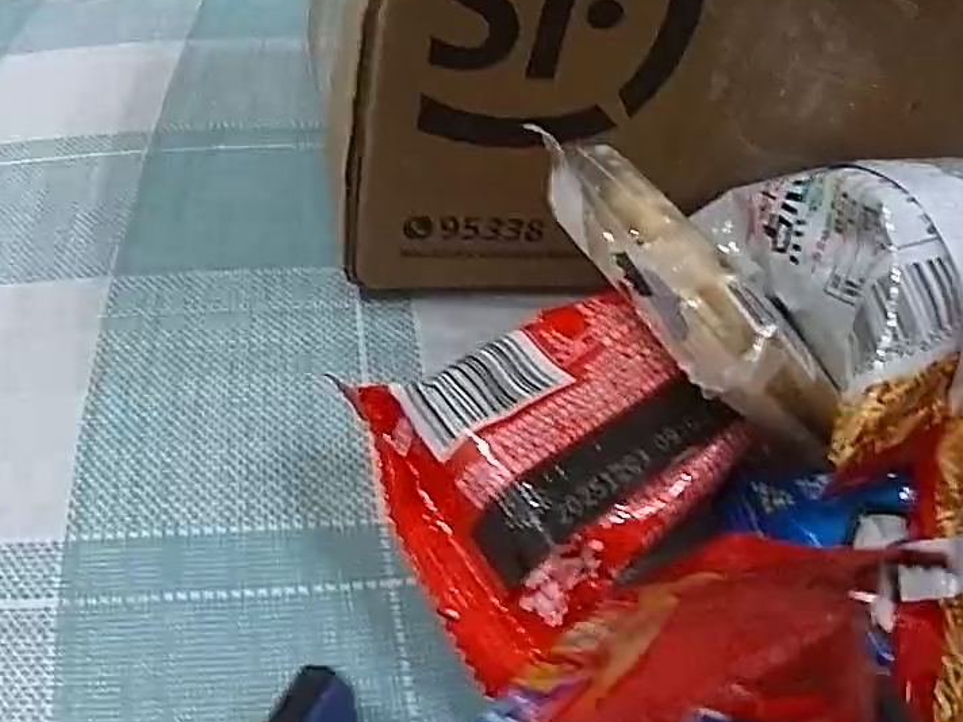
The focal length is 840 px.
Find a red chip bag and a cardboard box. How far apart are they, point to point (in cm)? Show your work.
Red chip bag: at (552, 454), depth ≈ 17.3 cm
Cardboard box: at (710, 3), depth ≈ 18.6 cm
Difference across the image ≈ 12.1 cm
Depth difference = 18.6 - 17.3 = 1.3 cm
Total distance = √(difference across the image² + depth difference²) = √(12.1² + 1.3²) = 12.2 cm
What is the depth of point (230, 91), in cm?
29.9
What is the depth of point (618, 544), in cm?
17.0
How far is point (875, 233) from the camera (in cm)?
18.1
